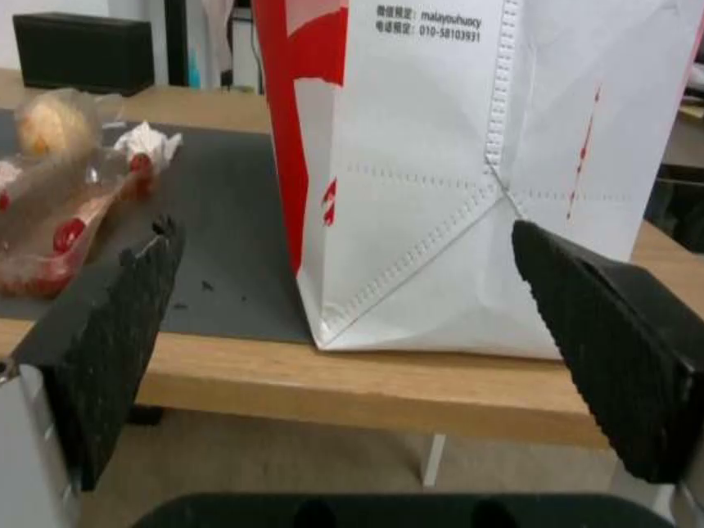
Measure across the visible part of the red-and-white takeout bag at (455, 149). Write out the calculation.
True size ≈ 24.7 cm
Edges: (275, 149), (665, 149)
Apparent size = 665 - 275 = 390 px
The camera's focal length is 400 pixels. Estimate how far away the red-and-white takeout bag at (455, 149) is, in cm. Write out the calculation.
Distance = focal length * true size / apparent size = 400 * 24.7 / 390 = 25.3 cm
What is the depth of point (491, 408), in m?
0.265
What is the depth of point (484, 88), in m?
0.220
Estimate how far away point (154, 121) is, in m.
0.626
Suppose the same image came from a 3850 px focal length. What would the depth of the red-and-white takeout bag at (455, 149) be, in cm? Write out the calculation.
Distance = focal length * true size / apparent size = 3850 * 24.7 / 390 = 243.8 cm
